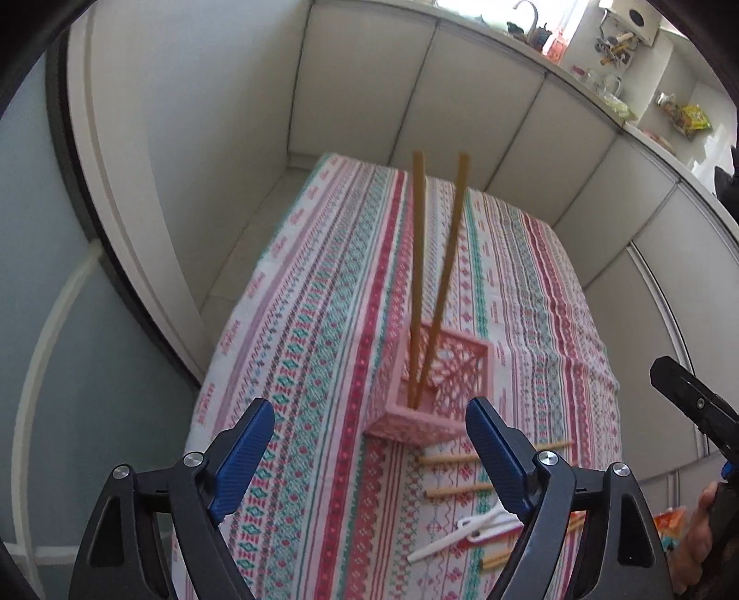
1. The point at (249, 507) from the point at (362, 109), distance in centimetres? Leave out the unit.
108.3
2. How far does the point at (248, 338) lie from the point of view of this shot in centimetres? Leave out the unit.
27.0
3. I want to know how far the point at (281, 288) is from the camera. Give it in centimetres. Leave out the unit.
31.5
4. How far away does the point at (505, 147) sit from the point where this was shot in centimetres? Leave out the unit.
82.3
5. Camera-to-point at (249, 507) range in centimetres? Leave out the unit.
18.9
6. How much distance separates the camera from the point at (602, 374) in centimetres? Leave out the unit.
36.7
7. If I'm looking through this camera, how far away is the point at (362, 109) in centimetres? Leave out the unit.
78.2
